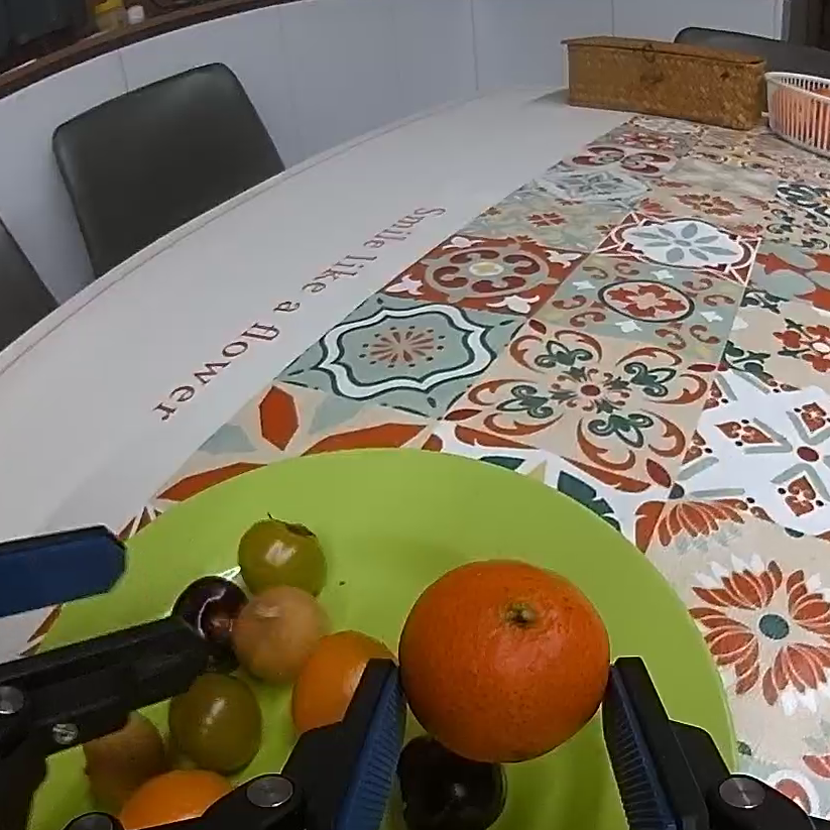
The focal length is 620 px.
nearer of the orange near 503,647 and the wooden box near 694,83: the orange
gripper opening for the orange near 503,647: 0.038 m
